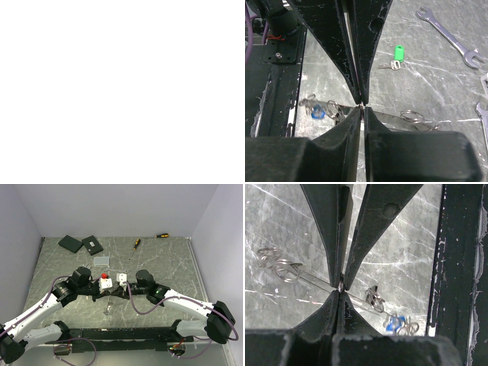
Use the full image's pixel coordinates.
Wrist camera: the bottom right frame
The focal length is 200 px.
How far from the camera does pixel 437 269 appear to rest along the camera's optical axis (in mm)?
341

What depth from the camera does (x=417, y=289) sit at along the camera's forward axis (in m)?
0.34

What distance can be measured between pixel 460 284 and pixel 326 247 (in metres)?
0.28

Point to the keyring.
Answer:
[311, 280]

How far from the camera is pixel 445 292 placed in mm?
336

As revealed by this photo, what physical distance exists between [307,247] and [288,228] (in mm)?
52

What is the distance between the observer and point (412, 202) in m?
0.36

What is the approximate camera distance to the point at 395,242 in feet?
1.14

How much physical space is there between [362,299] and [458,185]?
0.26m

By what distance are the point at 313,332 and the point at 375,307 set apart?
262 mm

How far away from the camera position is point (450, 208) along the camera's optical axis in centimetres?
35.5

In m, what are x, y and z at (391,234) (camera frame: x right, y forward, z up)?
(0.043, 0.349, 0.069)

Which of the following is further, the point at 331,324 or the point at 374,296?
the point at 374,296

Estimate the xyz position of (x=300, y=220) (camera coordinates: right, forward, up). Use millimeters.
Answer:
(-120, 350, 98)

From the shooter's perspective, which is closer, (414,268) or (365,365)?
(365,365)

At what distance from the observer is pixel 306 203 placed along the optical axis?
354 millimetres

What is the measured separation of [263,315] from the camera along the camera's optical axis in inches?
12.87

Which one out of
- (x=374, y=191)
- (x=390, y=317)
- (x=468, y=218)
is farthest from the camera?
(x=468, y=218)
